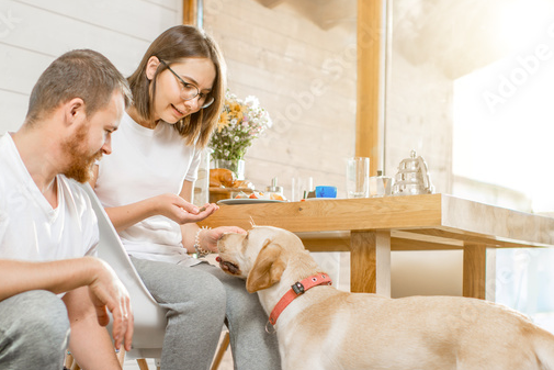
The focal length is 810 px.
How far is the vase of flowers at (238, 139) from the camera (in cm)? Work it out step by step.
Edge pixels: (253, 96), (228, 169)
Actual size ≈ 31.6 cm
Size in pixels = √((253 - 228)² + (169 - 96)²) = 77 px
Distance from the camera = focal length × actual size / size in pixels = 810 × 31.6 / 77 = 332.4 cm
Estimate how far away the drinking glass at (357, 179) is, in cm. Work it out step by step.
Edge pixels: (357, 157), (357, 197)
Actual size ≈ 14.0 cm
Size in pixels = 197 - 157 = 40 px
Distance from the camera = focal length × actual size / size in pixels = 810 × 14.0 / 40 = 283.5 cm
